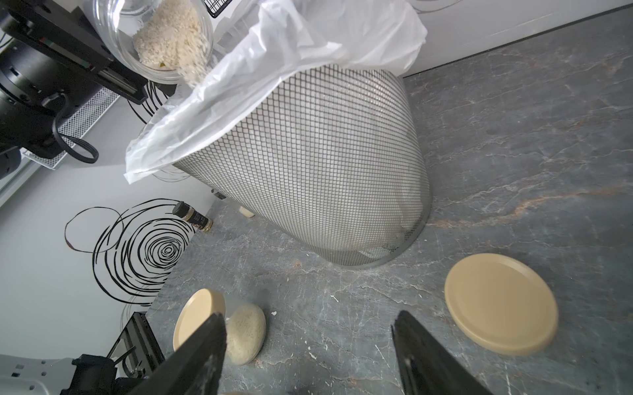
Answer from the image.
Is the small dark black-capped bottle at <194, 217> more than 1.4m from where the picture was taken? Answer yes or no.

No.

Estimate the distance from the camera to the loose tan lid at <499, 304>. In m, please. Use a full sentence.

The loose tan lid at <499, 304> lies at roughly 0.205m from the camera.

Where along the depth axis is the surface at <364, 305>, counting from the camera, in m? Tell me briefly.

The surface at <364, 305> sits 0.293m from the camera.

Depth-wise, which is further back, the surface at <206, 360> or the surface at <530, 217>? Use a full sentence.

Between the surface at <206, 360> and the surface at <530, 217>, the object deeper in the scene is the surface at <530, 217>.

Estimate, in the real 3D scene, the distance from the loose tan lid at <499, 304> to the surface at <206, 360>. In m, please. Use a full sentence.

distance from the loose tan lid at <499, 304> to the surface at <206, 360> is roughly 0.251m

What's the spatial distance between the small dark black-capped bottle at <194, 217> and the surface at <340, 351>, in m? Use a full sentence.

From the small dark black-capped bottle at <194, 217> to the surface at <340, 351> it is 0.533m.

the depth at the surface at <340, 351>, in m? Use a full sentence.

In this image, the depth of the surface at <340, 351> is roughly 0.282m.

